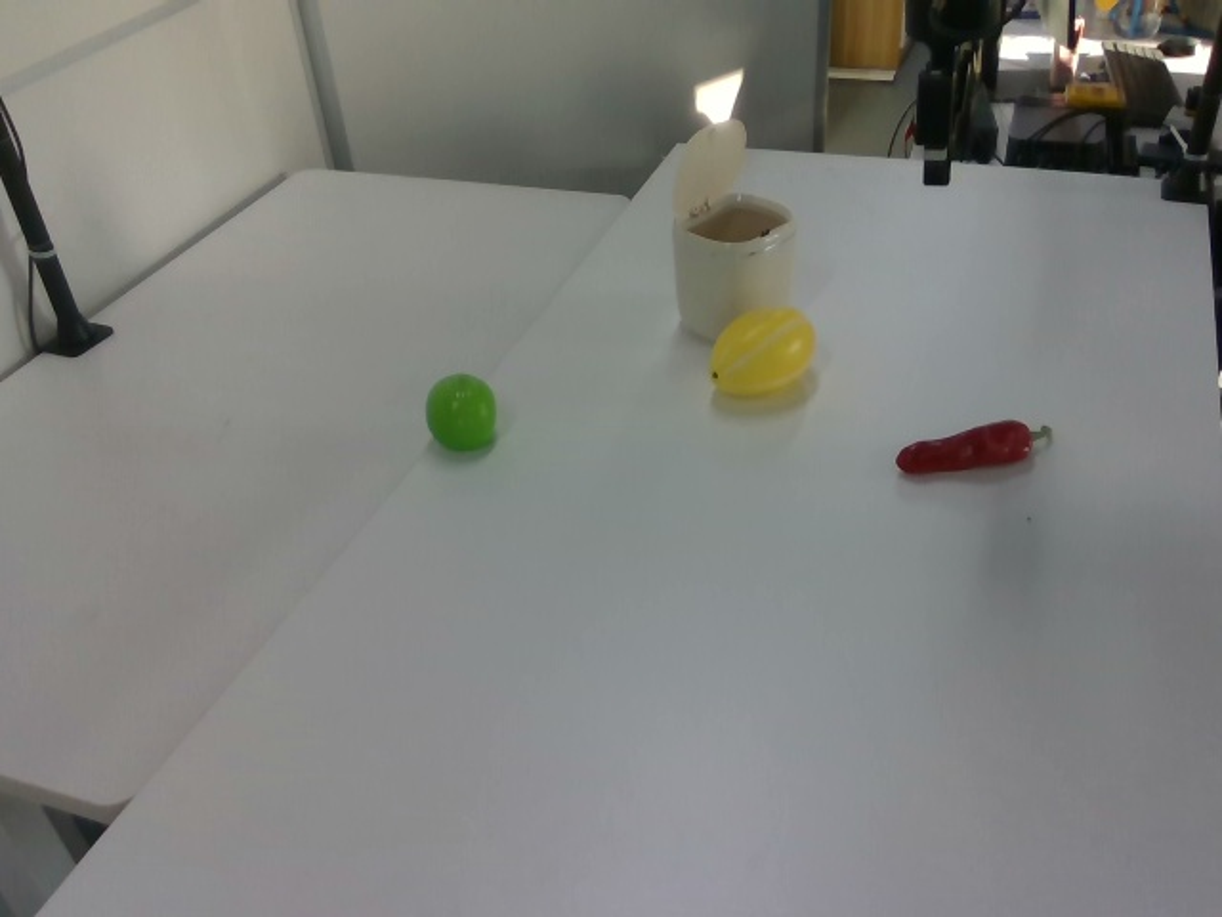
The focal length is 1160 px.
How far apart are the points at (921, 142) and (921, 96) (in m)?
0.037
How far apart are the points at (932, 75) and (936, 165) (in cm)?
8.1
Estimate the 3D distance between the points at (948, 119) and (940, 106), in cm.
1.2
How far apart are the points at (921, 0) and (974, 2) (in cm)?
4.1
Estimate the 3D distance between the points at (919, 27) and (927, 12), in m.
0.015
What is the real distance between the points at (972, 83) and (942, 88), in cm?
10.4
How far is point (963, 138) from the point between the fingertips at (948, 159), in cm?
4.2
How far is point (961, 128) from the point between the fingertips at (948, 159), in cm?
4.3
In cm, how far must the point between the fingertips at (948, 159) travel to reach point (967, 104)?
5.4
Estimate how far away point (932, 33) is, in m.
0.931
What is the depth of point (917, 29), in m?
0.940
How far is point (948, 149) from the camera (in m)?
0.973
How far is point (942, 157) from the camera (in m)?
0.971
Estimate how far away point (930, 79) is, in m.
0.923
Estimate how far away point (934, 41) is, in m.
0.934
